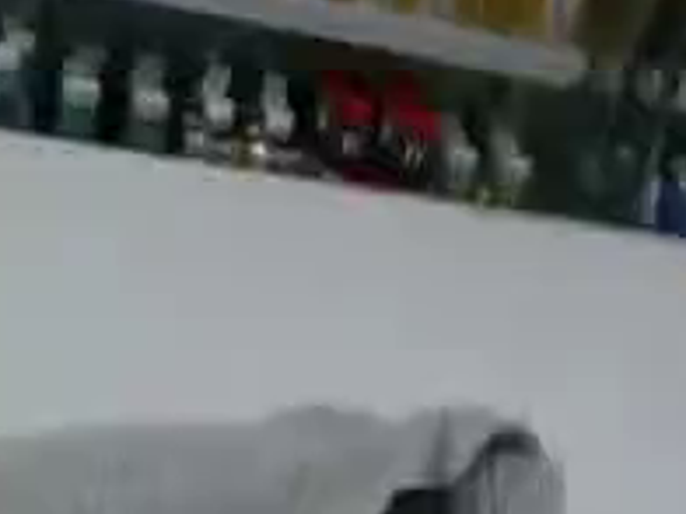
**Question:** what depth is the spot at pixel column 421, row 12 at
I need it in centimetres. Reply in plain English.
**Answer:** The estimated depth of the spot at pixel column 421, row 12 from the camera is 132.9 cm.

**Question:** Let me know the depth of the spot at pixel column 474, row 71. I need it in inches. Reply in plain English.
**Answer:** Along the camera's viewing axis, the spot at pixel column 474, row 71 is 61.1 in out.

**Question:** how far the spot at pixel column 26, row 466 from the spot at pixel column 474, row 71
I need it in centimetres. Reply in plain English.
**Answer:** The spot at pixel column 26, row 466 and the spot at pixel column 474, row 71 sit about 127.3 cm from each other.

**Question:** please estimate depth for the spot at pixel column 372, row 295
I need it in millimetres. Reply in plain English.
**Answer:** The z-distance from the camera to the spot at pixel column 372, row 295 is 491 mm.

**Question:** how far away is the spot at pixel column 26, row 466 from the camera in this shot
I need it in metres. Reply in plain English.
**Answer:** Relative to the camera, the spot at pixel column 26, row 466 sits at a depth of 0.346 m.

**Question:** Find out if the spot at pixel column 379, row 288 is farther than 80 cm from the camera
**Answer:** no

